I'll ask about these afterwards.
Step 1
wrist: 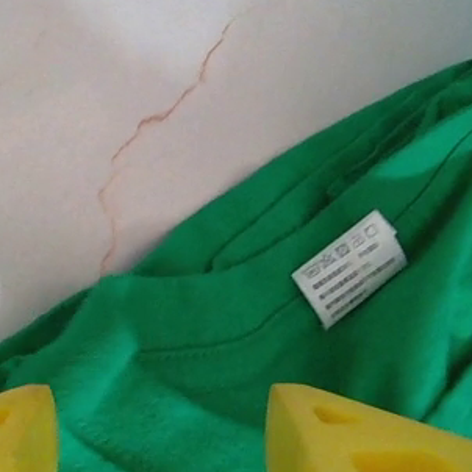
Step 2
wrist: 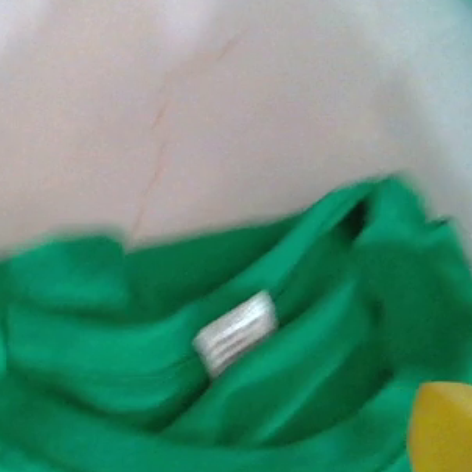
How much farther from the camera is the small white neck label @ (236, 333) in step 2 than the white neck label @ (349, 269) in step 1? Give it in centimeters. 4.7
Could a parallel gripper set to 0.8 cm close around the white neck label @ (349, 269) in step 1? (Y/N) N.
